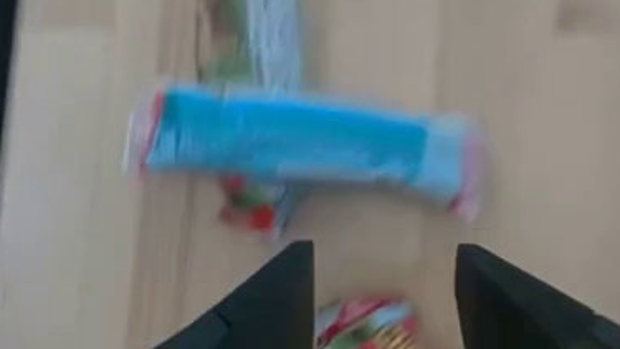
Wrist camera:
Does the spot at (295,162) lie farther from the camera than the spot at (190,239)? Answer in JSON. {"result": false}
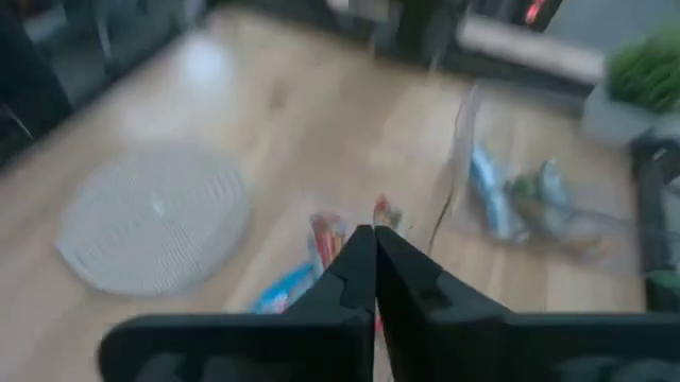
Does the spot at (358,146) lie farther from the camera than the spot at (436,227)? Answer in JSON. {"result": true}
